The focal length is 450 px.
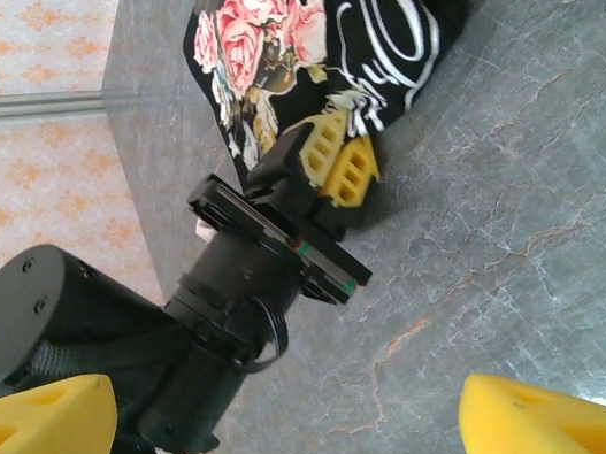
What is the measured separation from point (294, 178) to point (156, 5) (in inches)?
15.82

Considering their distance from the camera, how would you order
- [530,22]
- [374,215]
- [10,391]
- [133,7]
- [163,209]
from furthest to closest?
[163,209] → [133,7] → [374,215] → [530,22] → [10,391]

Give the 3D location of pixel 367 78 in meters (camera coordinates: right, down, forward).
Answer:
(0.033, -0.077, 0.233)

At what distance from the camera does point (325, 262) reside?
232mm

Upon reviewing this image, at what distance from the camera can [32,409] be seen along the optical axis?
0.237 feet

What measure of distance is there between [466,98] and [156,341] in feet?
0.611

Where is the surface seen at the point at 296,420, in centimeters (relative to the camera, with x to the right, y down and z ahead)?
(-0.7, 19.7, 45.8)

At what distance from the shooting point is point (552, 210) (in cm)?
20.5

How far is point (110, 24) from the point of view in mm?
680

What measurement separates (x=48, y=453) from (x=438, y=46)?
0.229 metres

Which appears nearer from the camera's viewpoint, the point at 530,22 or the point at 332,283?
the point at 530,22

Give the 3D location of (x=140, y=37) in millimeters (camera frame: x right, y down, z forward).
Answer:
(-213, -250, 580)

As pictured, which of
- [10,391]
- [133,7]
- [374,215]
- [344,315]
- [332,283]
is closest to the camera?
[10,391]

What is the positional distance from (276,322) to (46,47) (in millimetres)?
680

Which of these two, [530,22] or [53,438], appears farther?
[530,22]

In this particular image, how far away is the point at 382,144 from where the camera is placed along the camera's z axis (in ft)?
0.913

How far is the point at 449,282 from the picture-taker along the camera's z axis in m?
0.261

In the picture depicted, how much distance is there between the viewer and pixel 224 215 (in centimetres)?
22.6

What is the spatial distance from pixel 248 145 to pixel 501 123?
0.182 m

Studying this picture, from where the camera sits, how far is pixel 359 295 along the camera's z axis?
330mm

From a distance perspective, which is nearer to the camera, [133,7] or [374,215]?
[374,215]

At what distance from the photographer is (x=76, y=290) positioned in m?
0.157

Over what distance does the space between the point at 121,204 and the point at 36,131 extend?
0.197m
